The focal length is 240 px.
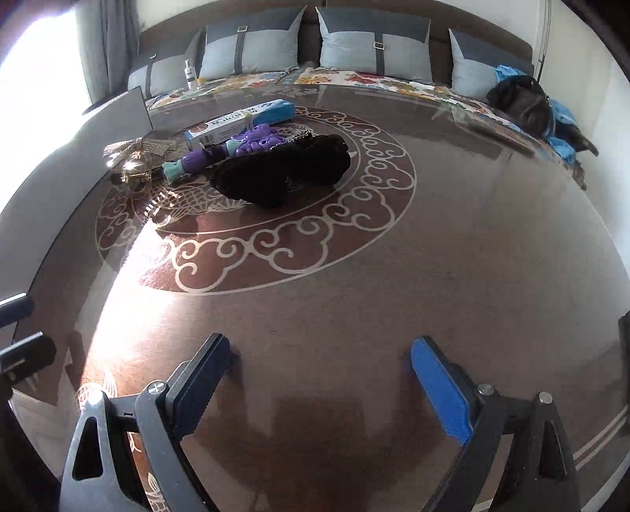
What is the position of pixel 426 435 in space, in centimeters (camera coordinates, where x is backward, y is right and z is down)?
(-8.9, 5.2, 8.1)

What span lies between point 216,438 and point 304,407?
0.048 metres

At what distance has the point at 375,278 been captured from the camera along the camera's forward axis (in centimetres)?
14.1

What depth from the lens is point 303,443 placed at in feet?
0.297

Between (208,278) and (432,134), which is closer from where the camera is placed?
(208,278)

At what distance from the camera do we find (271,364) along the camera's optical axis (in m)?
0.112

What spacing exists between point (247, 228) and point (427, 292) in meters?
0.126

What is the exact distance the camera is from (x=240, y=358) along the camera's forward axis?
0.372ft

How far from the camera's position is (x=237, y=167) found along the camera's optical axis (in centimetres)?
13.7

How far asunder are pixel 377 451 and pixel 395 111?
42.6cm

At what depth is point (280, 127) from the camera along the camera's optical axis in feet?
0.873

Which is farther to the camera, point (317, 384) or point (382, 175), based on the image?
point (382, 175)

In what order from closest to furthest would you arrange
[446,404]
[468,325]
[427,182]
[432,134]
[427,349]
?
[446,404], [427,349], [468,325], [427,182], [432,134]

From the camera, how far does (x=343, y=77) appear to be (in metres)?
0.747

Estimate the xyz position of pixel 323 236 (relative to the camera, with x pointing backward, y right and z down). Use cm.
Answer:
(-15.9, 0.3, -2.2)

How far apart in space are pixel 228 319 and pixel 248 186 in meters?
0.083

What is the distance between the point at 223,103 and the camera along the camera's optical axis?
36.1cm

